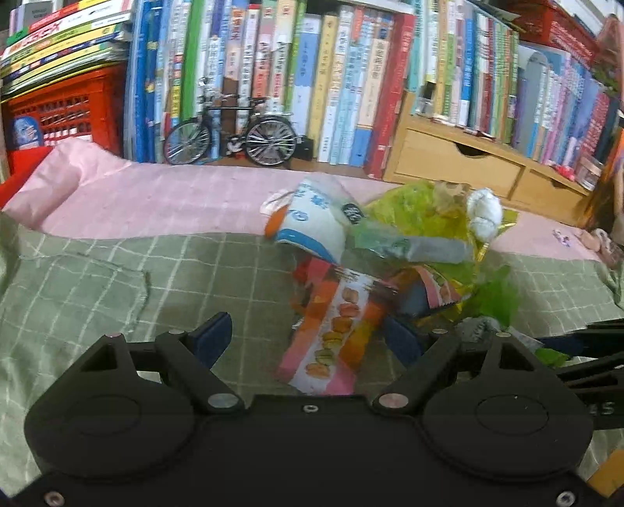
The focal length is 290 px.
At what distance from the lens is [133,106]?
28.4cm

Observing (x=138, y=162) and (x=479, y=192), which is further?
(x=138, y=162)

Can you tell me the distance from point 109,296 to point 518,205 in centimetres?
57.2

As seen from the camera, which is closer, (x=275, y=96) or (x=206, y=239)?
(x=206, y=239)

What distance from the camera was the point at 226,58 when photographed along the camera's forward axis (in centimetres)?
29.3

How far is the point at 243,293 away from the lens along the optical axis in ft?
0.638

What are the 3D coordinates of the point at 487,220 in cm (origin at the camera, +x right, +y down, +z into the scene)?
(15.4, -2.2, 22.0)

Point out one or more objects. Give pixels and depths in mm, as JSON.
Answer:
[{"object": "green checked cloth", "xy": [98, 281], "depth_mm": 173}, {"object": "yellow-green cellophane bag", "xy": [421, 211], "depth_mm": 252}, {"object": "model bicycle", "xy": [234, 133], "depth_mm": 348}, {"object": "crumpled white tissue", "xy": [484, 213], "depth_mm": 222}, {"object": "pink-orange snack wrapper", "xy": [339, 332], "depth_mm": 148}, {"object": "white-and-blue packet", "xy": [312, 222], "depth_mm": 228}]

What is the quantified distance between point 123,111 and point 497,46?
1.825 feet

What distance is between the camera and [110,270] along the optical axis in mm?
184

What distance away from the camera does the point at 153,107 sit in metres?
0.293

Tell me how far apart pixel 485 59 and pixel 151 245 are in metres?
0.514

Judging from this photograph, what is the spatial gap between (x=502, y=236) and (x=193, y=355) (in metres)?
0.374

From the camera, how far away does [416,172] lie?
1.262 feet

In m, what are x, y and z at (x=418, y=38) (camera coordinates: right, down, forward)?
(0.150, -0.288, 0.308)

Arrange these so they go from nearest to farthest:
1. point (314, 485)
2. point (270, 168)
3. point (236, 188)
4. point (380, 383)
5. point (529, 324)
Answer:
point (314, 485)
point (380, 383)
point (529, 324)
point (236, 188)
point (270, 168)

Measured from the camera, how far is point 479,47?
31.6 cm

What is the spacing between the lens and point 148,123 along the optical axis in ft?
0.993
